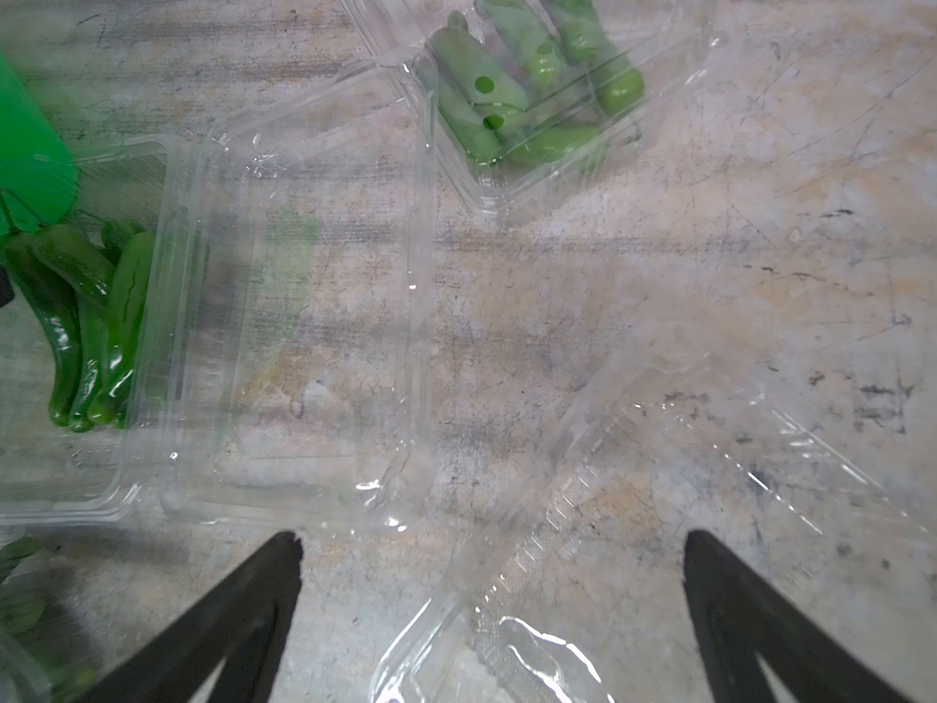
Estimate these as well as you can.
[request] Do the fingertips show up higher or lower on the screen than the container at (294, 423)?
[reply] In the photo, the fingertips appear lower than the container at (294, 423).
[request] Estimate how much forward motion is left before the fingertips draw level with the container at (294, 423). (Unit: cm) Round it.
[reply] 11 centimetres.
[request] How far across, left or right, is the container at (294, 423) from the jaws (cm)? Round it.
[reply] About 11 centimetres to the left, I think.
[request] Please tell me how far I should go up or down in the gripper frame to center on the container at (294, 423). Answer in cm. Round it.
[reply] The gripper should go 5 centimetres down.
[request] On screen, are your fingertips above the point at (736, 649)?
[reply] Yes.
